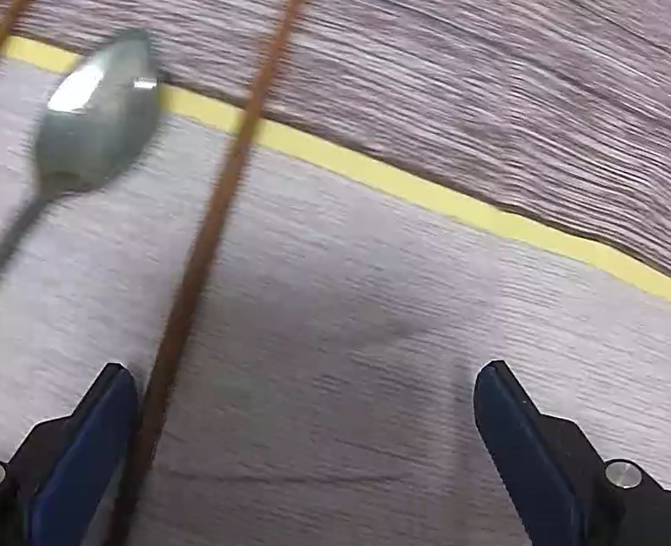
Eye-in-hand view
Q: What's farther from the viewpoint: the spot at pixel 62,41 or the spot at pixel 462,479?
A: spot at pixel 62,41
Q: What's farther from the viewpoint: the spot at pixel 554,312 or the metal spoon near 102,107?
A: spot at pixel 554,312
Q: What's farther from the viewpoint: the spot at pixel 366,8 or the single chopstick near 238,158?
A: spot at pixel 366,8
Q: What's farther from the viewpoint: the spot at pixel 650,505 or the spot at pixel 624,118?
A: spot at pixel 624,118
Q: what is distance between the metal spoon near 102,107 and the spot at pixel 18,518
Answer in inches. Number only.
A: 4.3
Q: In the actual world, the spot at pixel 624,118 is how far from the single chopstick near 238,158, in inches? Number only.
A: 6.9
